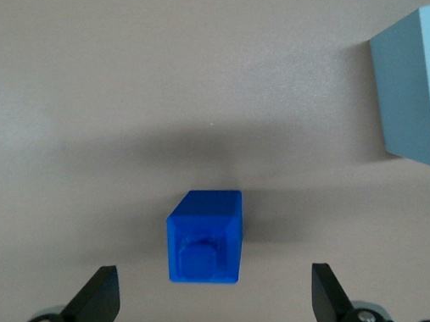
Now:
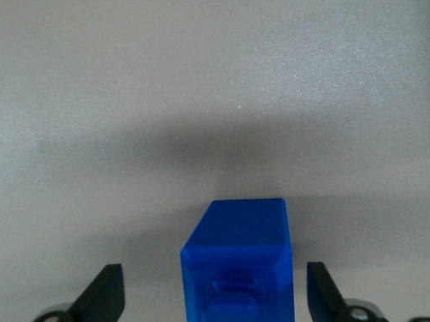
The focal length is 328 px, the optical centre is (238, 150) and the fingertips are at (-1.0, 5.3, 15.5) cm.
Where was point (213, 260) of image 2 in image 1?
[188, 224]
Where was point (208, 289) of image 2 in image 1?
[183, 242]
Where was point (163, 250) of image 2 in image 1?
[152, 226]
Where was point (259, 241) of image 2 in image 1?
[218, 213]
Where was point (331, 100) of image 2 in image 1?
[276, 122]
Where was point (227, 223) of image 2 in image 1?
[199, 204]
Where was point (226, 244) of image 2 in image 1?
[197, 215]
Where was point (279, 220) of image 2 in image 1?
[233, 201]
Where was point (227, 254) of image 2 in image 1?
[197, 220]
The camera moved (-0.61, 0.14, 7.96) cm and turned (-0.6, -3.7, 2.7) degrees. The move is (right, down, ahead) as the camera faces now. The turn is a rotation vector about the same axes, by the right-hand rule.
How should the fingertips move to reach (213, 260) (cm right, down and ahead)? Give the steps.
Same point in image 1: (188, 224)
Lens distortion: small
Corrected for the turn = (188, 224) rotated by (0.6, 3.7, -2.7) degrees = (213, 222)
Shift in y = 222 − 260 = -38 px
Pixels from centre = 222 − 150 = 72 px
Depth = (focal length × move down − pixels from centre × move ahead) ÷ shift = (328 × 0.14 − 72 × 7.96) ÷ (-38) = (45.92 − 573.12) ÷ (-38) = -527.2 ÷ (-38) = 13.9 cm
Right of the camera = (x − centre x) × depth ÷ focal length = (213 − 238) × 13.9 ÷ 328 = -1.1 cm
Down from the camera = (y − centre y) × depth ÷ focal length = (260 − 150) × 13.9 ÷ 328 = 4.7 cm
From the fingertips = (right, down, depth) − fingertips = (-1.1, 4.7, 13.9) − (-1.0, 5.3, 15.5) = (-0.1, -0.6, -1.6) cm
Between the fingers? yes
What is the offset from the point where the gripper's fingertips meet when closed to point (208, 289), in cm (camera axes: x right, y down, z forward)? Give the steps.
Same point in image 1: (183, 242)
Lens distortion: small
Corrected for the turn = (183, 242) rotated by (0.6, 3.7, -2.7) degrees = (209, 240)
Shift in y = 240 − 289 = -49 px
Pixels from centre = 240 − 150 = 90 px
Depth = (focal length × move down − pixels from centre × move ahead) ÷ shift = (328 × 0.14 − 90 × 7.96) ÷ (-49) = (45.92 − 716.4) ÷ (-49) = -670.48 ÷ (-49) = 13.7 cm
Right of the camera = (x − centre x) × depth ÷ focal length = (208 − 238) × 13.7 ÷ 328 = -1.3 cm
Down from the camera = (y − centre y) × depth ÷ focal length = (289 − 150) × 13.7 ÷ 328 = 5.8 cm
From the fingertips = (right, down, depth) − fingertips = (-1.3, 5.8, 13.7) − (-1.0, 5.3, 15.5) = (-0.3, 0.5, -1.8) cm
Between the fingers? yes
